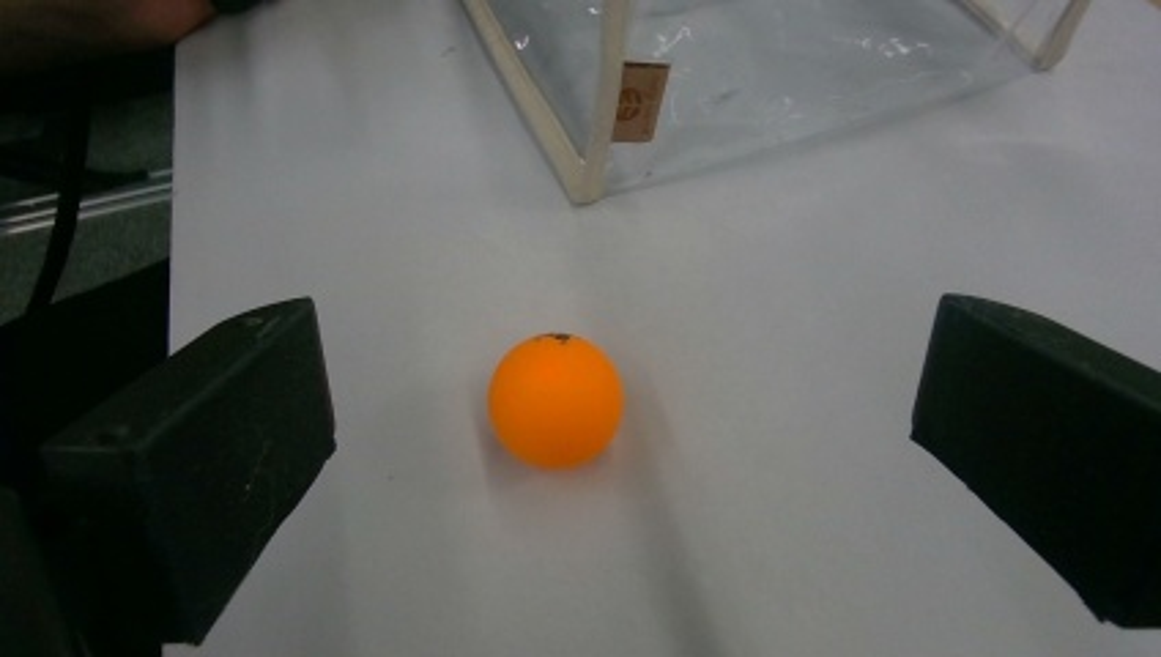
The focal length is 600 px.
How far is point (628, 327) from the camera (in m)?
0.215
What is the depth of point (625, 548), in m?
0.176
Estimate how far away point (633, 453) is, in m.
0.191
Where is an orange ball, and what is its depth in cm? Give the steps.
Pixel: (557, 401)
Edge pixels: (488, 402), (622, 402)
Size in the image = 622 - 488 = 134 px
True size: about 3.9 cm
Depth = focal length * true size / size in the image = 600 * 3.9 / 134 = 17.5 cm
